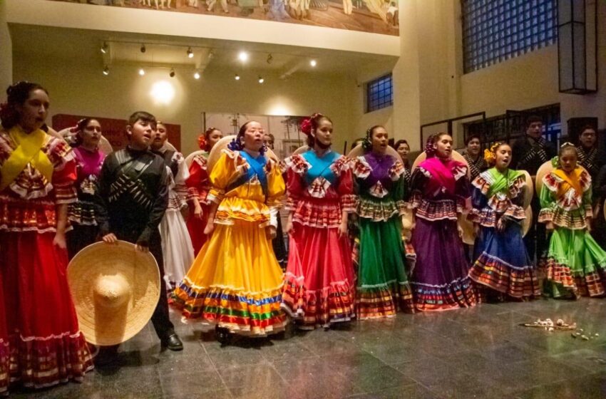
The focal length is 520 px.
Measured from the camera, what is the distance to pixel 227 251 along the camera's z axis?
3781mm

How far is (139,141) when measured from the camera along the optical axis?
3.44 m

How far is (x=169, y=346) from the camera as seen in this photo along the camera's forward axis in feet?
11.9

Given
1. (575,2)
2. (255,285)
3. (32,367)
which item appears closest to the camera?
(32,367)

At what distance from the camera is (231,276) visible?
147 inches

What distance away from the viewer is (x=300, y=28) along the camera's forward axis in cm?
976

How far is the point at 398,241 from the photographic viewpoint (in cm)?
464

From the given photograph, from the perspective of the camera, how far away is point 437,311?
4691 millimetres

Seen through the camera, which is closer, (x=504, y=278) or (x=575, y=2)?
(x=504, y=278)

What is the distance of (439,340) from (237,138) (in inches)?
84.5

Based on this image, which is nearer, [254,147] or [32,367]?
[32,367]

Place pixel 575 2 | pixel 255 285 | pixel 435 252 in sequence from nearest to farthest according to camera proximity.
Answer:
pixel 255 285, pixel 435 252, pixel 575 2

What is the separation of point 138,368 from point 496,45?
30.6ft

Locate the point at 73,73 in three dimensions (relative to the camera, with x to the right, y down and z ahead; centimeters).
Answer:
(-497, -272, 1119)

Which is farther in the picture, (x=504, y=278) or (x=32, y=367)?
(x=504, y=278)

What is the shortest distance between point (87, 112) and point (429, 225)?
898 centimetres

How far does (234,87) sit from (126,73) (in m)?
2.47

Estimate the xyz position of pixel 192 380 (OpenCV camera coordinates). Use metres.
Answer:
(-0.65, 1.07, 3.06)

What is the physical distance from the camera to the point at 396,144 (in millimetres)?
7414

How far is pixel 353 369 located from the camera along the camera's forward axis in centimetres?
323

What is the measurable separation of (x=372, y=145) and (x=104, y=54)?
776cm

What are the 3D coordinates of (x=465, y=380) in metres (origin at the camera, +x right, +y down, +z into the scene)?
(0.95, 1.06, 3.03)

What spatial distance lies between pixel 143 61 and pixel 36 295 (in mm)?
9566
